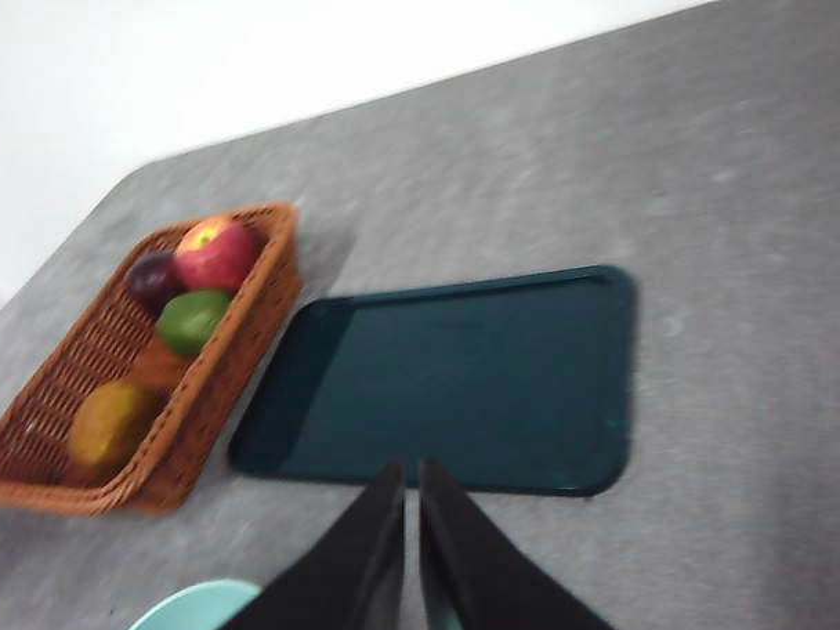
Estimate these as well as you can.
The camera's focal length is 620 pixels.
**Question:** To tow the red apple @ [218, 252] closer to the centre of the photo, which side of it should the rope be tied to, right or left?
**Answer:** right

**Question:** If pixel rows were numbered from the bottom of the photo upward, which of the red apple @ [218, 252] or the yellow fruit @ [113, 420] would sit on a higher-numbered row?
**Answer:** the red apple

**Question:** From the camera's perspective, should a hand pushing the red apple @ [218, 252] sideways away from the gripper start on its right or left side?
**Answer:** right

